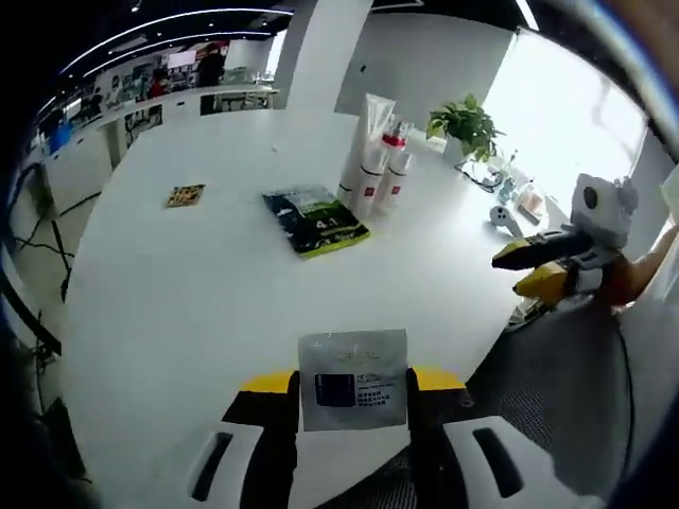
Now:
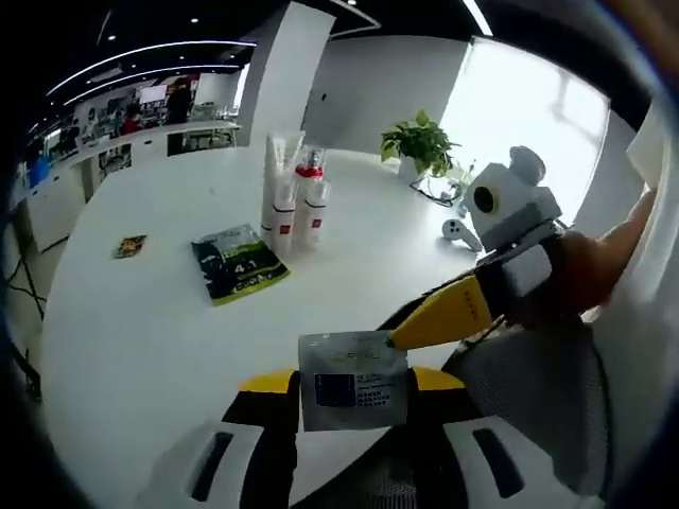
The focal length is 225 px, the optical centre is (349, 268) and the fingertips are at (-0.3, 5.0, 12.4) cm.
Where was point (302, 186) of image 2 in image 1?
[387, 153]
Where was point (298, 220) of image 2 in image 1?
[382, 184]
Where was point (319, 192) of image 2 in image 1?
[404, 161]
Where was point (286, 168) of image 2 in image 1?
[376, 133]
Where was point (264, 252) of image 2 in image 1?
[343, 212]
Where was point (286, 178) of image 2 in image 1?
[376, 143]
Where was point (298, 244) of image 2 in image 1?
[374, 208]
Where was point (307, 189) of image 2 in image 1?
[392, 156]
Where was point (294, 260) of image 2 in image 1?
[372, 222]
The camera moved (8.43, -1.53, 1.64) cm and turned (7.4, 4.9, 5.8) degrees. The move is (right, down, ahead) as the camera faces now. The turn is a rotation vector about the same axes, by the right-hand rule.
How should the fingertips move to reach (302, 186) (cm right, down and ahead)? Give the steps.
Match in image 1: (387, 153)
Lens distortion: too large to triangulate
Depth ≈ 31.5 cm
Right of the camera ≈ -7.0 cm
Down from the camera ≈ -12.3 cm
From the fingertips = (right, down, depth) - fingertips = (-7.0, -12.3, 31.5) - (-0.3, 5.0, 12.4) = (-6.7, -17.3, 19.1) cm
Between the fingers? no
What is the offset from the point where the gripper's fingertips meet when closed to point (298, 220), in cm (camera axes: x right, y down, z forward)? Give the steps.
Match in image 1: (382, 184)
Lens distortion: small
Corrected for the turn = (382, 184) rotated by (-7.4, -4.9, -5.8) degrees = (355, 214)
Disparity in x = 355 - 298 = 57 px
Pixels from centre = 355 - 349 = 6 px
Depth = (focal length * move right - pixels from centre * move ahead) / disparity = (225 * 8.43 - 6 * 1.64) / 57 = (1896.75 - 9.84) / 57 = 1886.91 / 57 = 33.1 cm
Right of the camera ≈ -7.8 cm
Down from the camera ≈ -7.4 cm
From the fingertips = (right, down, depth) - fingertips = (-7.8, -7.4, 33.1) - (-0.3, 5.0, 12.4) = (-7.5, -12.4, 20.7) cm
Between the fingers? no
